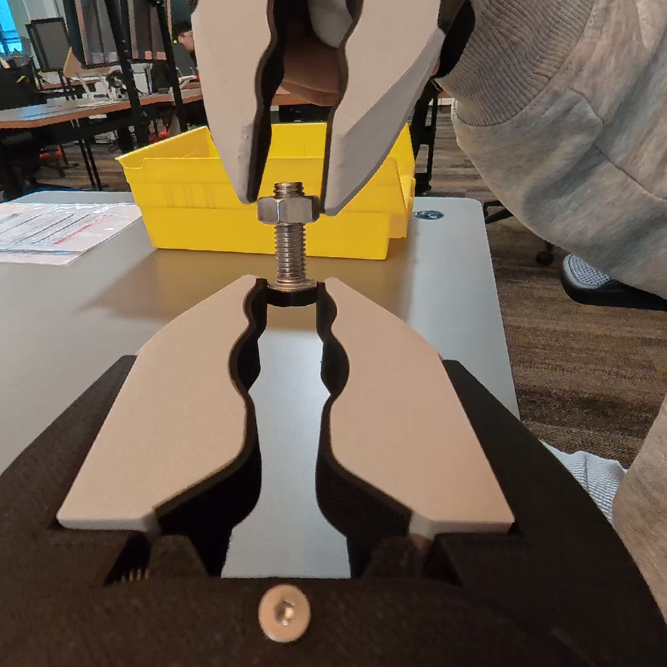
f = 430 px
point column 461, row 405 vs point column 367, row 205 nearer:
Point column 461, row 405
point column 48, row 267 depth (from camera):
45.4 centimetres
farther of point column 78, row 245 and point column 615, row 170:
Point column 78, row 245
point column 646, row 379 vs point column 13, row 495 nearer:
Point column 13, row 495
